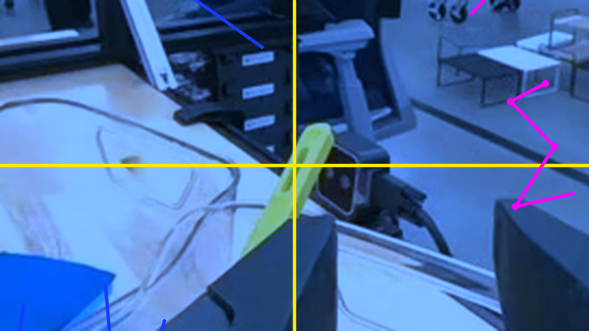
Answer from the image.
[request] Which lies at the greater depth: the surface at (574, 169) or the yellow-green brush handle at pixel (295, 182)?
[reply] The surface at (574, 169).
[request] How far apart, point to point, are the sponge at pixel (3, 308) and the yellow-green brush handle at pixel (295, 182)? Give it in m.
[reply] 0.161 m.
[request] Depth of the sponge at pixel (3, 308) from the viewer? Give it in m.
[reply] 0.339 m.
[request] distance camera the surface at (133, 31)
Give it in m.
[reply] 0.756 m.
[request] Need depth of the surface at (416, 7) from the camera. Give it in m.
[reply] 4.338 m.
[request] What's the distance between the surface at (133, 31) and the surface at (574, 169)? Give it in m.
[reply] 2.049 m.
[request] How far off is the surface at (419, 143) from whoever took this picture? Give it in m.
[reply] 2.647 m.
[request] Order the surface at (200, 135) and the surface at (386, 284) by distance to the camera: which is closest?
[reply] The surface at (386, 284).
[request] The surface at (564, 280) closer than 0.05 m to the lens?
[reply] No.
